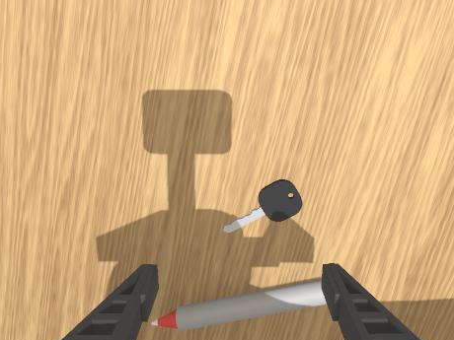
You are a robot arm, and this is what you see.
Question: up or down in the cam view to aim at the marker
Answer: Shift down, then it points at the marker.

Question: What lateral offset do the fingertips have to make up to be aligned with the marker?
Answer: From here, 0.003 m right.

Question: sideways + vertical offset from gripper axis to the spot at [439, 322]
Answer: Go 0.144 m right and 0.105 m down.

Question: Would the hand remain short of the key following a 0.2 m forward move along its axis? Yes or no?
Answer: No

